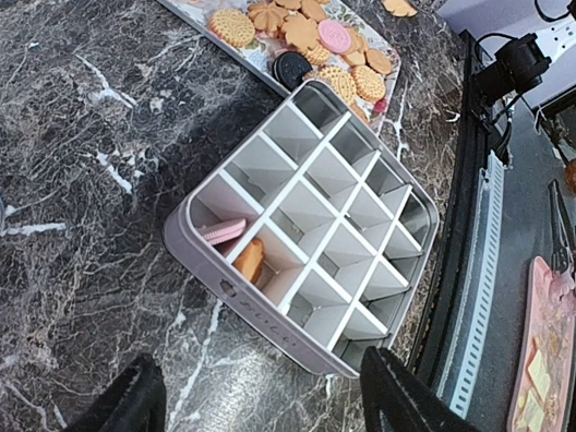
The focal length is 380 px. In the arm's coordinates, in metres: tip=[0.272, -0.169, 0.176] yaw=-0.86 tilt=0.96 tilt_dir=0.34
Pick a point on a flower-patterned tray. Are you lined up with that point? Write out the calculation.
Flower-patterned tray: pixel (256, 56)
Where the gripper would land, going straight down: (150, 350)
Gap right in the picture ≈ 0.076 m
Gap up in the picture ≈ 0.271 m
Picture right, in the arm's axes = (cos(yaw), sin(yaw)) = (cos(-0.86), sin(-0.86)) = (0.652, -0.758)
Picture up, in the arm's axes = (-sin(yaw), cos(yaw)) = (0.758, 0.652)
Move = gap right * picture right + gap up * picture up = 0.076 * (0.652, -0.758) + 0.271 * (0.758, 0.652) = (0.255, 0.119) m
Target = tip + move = (0.272, -0.169) + (0.255, 0.119) = (0.527, -0.050) m
Length of the move = sqrt(0.255^2 + 0.119^2) = 0.281 m
Lined up (within 0.02 m)? 0.281 >= 0.02, so no
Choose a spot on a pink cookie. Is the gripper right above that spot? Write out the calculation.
Pink cookie: pixel (336, 39)
Where the gripper would land, going straight down: (150, 350)
Gap right in the picture ≈ 0.166 m
Gap up in the picture ≈ 0.317 m
Picture right, in the arm's axes = (cos(yaw), sin(yaw)) = (cos(-0.86), sin(-0.86)) = (0.652, -0.758)
Picture up, in the arm's axes = (-sin(yaw), cos(yaw)) = (0.758, 0.652)
Move = gap right * picture right + gap up * picture up = 0.166 * (0.652, -0.758) + 0.317 * (0.758, 0.652) = (0.349, 0.081) m
Target = tip + move = (0.272, -0.169) + (0.349, 0.081) = (0.621, -0.088) m
Length of the move = sqrt(0.349^2 + 0.081^2) = 0.358 m
Lined up (within 0.02 m)? 0.358 >= 0.02, so no
